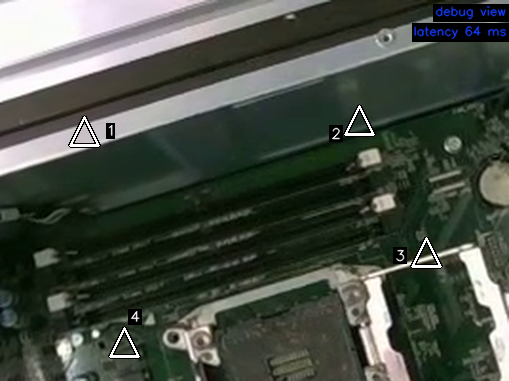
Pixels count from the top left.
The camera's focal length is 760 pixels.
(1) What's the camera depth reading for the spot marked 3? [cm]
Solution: 33.3 centimetres.
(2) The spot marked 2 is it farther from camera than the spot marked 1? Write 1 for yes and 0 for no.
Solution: 1
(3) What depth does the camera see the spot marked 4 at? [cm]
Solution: 33.8 centimetres.
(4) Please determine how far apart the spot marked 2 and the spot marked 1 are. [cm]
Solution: 15.0 centimetres.
